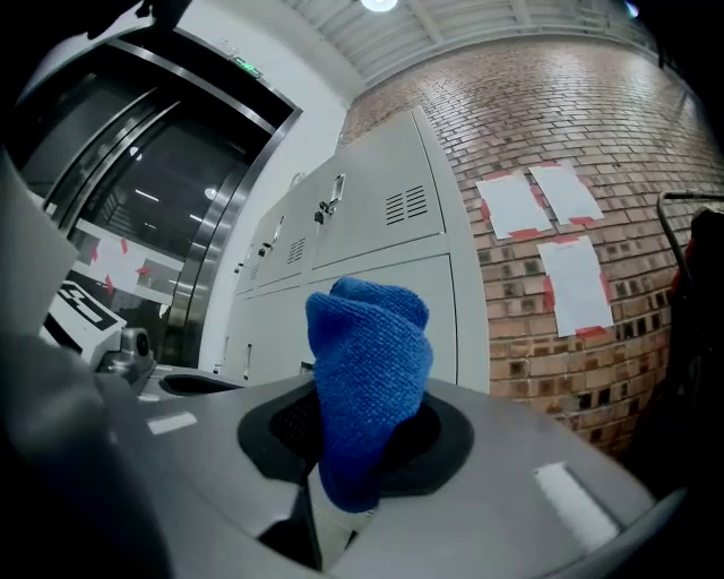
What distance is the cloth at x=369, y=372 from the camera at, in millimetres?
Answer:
54
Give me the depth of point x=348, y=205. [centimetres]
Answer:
33.7
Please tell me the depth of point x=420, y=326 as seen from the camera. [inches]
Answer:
2.7
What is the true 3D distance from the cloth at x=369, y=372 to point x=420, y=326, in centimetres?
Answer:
2.8
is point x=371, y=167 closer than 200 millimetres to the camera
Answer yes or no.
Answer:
no
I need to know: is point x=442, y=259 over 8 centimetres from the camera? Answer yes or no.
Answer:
yes
